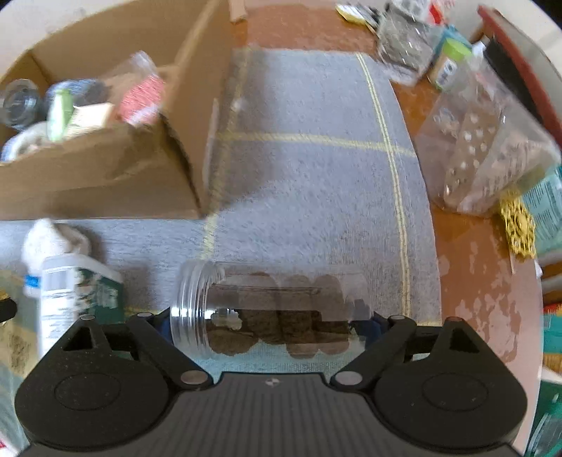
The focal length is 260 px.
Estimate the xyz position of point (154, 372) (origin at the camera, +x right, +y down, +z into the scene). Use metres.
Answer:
(-0.030, 0.033, 0.055)

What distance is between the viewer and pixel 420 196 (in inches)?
7.70

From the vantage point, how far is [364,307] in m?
0.104

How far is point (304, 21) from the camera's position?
0.308 metres

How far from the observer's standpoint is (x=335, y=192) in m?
0.195

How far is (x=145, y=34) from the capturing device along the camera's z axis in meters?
0.200

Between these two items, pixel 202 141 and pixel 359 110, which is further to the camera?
pixel 359 110

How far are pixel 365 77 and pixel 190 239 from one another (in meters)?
0.257

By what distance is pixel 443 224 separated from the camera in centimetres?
19.2

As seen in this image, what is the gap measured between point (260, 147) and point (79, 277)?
0.541ft

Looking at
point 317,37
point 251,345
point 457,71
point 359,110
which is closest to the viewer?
point 251,345

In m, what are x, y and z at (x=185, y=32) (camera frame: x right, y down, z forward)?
(-0.095, -0.229, 0.208)

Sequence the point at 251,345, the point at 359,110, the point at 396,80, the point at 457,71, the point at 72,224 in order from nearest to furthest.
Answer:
the point at 251,345 < the point at 457,71 < the point at 72,224 < the point at 359,110 < the point at 396,80

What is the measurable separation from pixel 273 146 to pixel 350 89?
12.1 cm

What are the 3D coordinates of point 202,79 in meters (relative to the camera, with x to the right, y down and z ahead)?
(-0.042, -0.097, 0.132)

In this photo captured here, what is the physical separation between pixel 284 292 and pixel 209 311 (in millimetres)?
31

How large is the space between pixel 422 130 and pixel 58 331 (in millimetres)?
319

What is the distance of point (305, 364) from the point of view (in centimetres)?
14.2

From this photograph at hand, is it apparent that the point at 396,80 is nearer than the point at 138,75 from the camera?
No

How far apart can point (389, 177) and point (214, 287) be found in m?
0.171

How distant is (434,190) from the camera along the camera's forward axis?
196 millimetres

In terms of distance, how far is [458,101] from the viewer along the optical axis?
154mm

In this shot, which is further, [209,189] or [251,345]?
[209,189]
